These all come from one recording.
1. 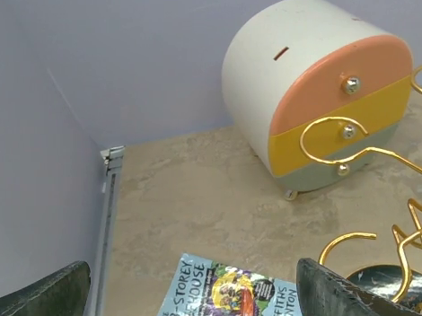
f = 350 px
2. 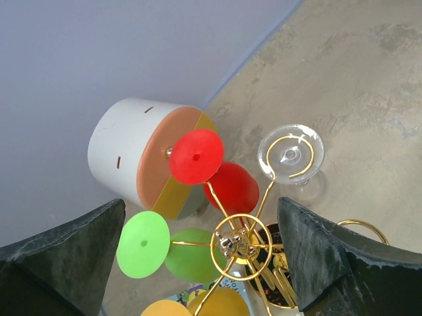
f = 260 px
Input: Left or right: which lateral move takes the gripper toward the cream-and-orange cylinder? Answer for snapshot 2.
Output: Left.
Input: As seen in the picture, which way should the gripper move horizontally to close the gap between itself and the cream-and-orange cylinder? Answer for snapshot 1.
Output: Right.
